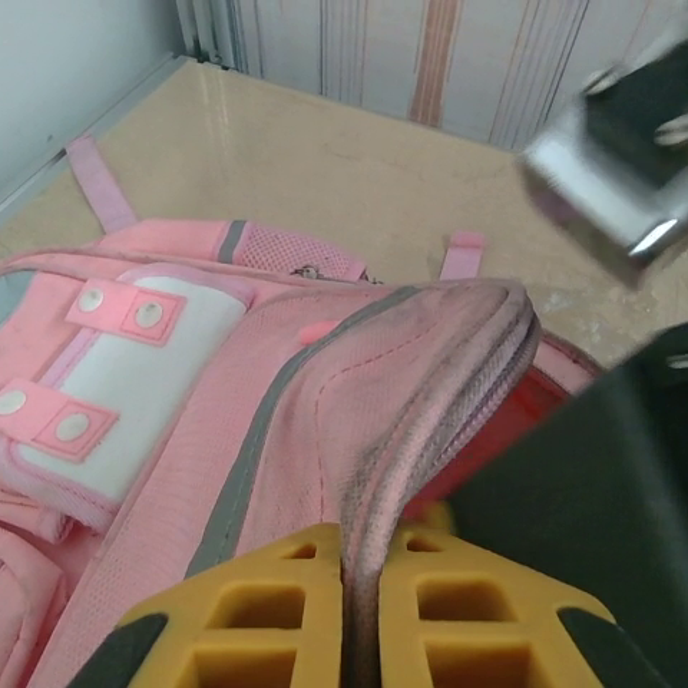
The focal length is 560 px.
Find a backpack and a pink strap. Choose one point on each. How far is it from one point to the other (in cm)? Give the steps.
Backpack: at (134, 407), depth ≈ 23.9 cm
Pink strap: at (465, 250), depth ≈ 43.9 cm
Gap across the image ≈ 20.7 cm
Depth gap = 43.9 − 23.9 = 20.0 cm
Distance = √(gap across the image² + depth gap²) = √(20.7² + 20.0²) = 28.8 cm
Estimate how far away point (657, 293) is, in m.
0.424
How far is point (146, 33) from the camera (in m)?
0.609
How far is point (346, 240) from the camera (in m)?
0.441
